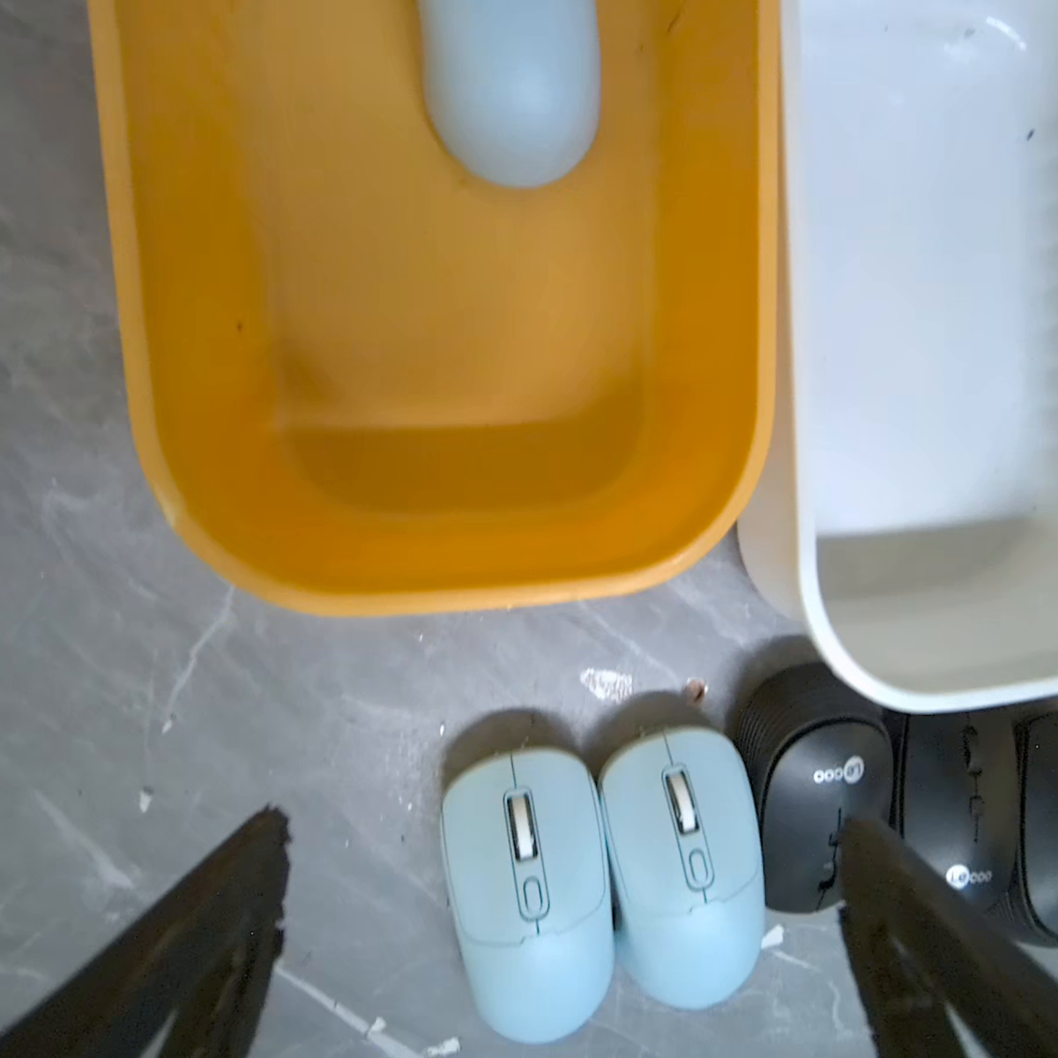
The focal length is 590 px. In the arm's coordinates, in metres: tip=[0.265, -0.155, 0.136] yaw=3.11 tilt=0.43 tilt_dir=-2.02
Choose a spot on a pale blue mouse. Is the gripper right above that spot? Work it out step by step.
Pale blue mouse: at (510, 53)
Going straight down, the gripper lands at: (490, 629)
Error right in the image ≈ 0.006 m
Error up in the image ≈ 0.173 m
Image right, in the arm's axes = (cos(yaw), sin(yaw)) = (cos(3.11), sin(3.11)) = (-1.000, 0.032)
Image up, in the arm's axes = (-sin(yaw), cos(yaw)) = (-0.032, -1.000)
Move = error right * image right + error up * image up = 0.006 * (-1.000, 0.032) + 0.173 * (-0.032, -1.000) = (-0.012, -0.173) m
Goal = tip + move = (0.265, -0.155) + (-0.012, -0.173) = (0.253, -0.328) m
Length of the move = sqrt((-0.012)^2 + (-0.173)^2) = 0.173 m
Lined up (within 0.02 m)? 0.173 >= 0.02, so no
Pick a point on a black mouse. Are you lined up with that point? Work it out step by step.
Black mouse: at (810, 740)
Going straight down, the gripper lands at: (490, 629)
Error right in the image ≈ 0.115 m
Error up in the image ≈ -0.037 m
Image right, in the arm's axes = (cos(yaw), sin(yaw)) = (cos(3.11), sin(3.11)) = (-1.000, 0.032)
Image up, in the arm's axes = (-sin(yaw), cos(yaw)) = (-0.032, -1.000)
Move = error right * image right + error up * image up = 0.115 * (-1.000, 0.032) + (-0.037) * (-0.032, -1.000) = (-0.114, 0.041) m
Goal = tip + move = (0.265, -0.155) + (-0.114, 0.041) = (0.151, -0.114) m
Length of the move = sqrt((-0.114)^2 + 0.041^2) = 0.121 m
Lined up (within 0.02 m)? 0.121 >= 0.02, so no
